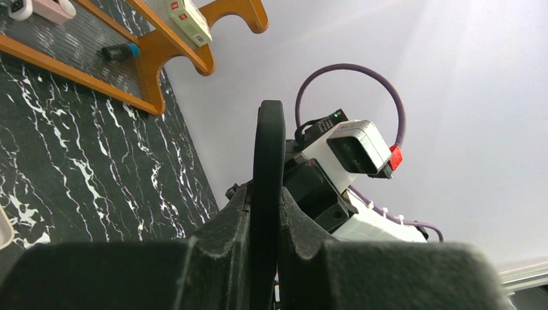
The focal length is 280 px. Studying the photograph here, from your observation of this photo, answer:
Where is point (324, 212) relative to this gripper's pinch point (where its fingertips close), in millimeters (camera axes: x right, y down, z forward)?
(52, 31, 100)

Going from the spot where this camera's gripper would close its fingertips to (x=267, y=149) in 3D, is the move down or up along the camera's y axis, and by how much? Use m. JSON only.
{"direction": "up", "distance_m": 0.021}

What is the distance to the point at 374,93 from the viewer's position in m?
0.73

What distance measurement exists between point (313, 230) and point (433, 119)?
0.75 meters

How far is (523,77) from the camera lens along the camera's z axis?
66.3 centimetres

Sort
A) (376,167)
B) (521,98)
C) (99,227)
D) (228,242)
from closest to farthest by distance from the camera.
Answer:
(228,242) → (376,167) → (99,227) → (521,98)

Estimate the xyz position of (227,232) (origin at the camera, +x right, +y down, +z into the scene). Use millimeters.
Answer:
(-13, 23, 84)

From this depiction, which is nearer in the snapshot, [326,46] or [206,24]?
[206,24]

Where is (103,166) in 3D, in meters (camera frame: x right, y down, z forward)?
(-0.254, 0.013, 0.426)

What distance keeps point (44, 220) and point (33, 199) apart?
0.03 m

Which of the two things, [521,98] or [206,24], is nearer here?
[206,24]

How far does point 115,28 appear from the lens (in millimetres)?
555

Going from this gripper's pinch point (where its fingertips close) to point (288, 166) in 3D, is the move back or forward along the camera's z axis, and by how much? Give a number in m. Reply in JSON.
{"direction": "forward", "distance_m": 0.108}

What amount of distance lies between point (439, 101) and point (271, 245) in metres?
0.75

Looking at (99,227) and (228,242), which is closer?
(228,242)

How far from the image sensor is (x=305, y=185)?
24.2 cm

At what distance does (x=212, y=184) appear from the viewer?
0.81 m

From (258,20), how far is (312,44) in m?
0.24

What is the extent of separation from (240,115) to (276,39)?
227 millimetres

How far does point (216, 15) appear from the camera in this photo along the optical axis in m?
0.58

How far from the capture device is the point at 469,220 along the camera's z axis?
73.2 centimetres

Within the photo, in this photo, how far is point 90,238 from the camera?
0.36 meters

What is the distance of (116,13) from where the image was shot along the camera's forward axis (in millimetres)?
622

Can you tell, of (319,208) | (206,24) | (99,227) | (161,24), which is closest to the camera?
(319,208)

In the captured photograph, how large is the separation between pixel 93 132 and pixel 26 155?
11.9 cm

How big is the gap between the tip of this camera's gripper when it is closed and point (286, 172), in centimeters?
10.3

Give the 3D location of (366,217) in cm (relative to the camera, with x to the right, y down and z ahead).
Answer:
(13.6, 8.4, 38.9)
